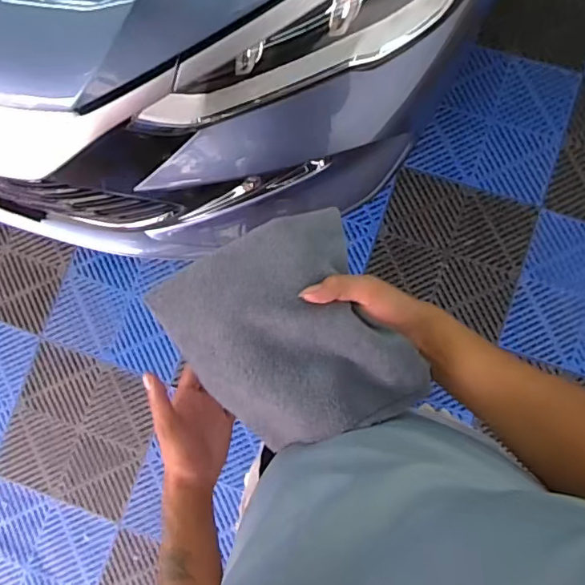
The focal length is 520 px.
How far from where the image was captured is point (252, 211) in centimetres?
122.5

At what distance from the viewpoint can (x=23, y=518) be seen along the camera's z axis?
1.423 m

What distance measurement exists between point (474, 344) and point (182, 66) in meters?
0.432

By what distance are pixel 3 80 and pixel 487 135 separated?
4.575ft

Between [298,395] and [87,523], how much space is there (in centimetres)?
125.5

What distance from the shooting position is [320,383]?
0.424 metres

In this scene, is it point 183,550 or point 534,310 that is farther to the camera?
point 534,310

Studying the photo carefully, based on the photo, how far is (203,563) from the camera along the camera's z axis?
1.573 ft

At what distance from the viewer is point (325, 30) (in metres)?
0.653

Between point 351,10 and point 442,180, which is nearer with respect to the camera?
point 351,10

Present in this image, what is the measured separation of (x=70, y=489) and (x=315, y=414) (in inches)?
48.80

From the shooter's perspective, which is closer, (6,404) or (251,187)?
(251,187)

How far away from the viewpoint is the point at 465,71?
1.381 meters

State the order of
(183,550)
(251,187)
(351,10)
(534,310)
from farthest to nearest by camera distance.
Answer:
1. (534,310)
2. (251,187)
3. (351,10)
4. (183,550)

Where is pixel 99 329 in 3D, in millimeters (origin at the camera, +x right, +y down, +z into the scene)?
(-531, 103, 1426)

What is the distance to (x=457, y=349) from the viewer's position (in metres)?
0.442

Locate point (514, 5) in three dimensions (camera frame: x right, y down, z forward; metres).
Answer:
(0.587, -0.762, 1.372)

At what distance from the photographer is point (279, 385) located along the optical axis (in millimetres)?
430

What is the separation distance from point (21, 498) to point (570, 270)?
160.4 centimetres

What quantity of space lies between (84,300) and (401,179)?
93.0 centimetres

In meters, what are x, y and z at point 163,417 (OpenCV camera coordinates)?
(-0.119, 0.116, 0.481)

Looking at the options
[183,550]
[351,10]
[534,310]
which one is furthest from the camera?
[534,310]

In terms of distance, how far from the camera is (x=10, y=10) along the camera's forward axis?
143.5cm
